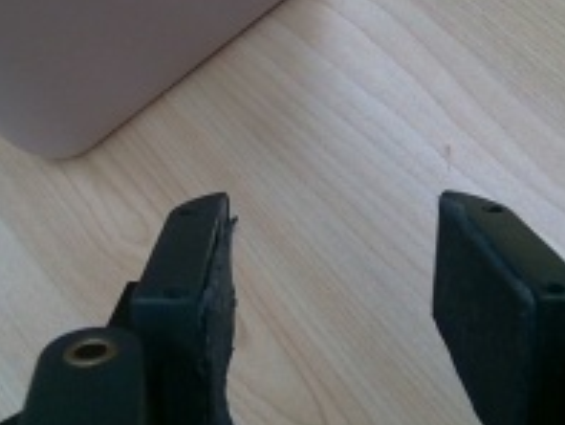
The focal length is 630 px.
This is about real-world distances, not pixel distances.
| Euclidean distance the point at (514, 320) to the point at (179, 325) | 4.0 centimetres |
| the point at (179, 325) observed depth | 7.3 centimetres |
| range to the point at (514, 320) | 7.4 centimetres |
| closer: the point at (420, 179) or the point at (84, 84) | The point at (84, 84) |
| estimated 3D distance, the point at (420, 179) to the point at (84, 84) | 12.2 centimetres |
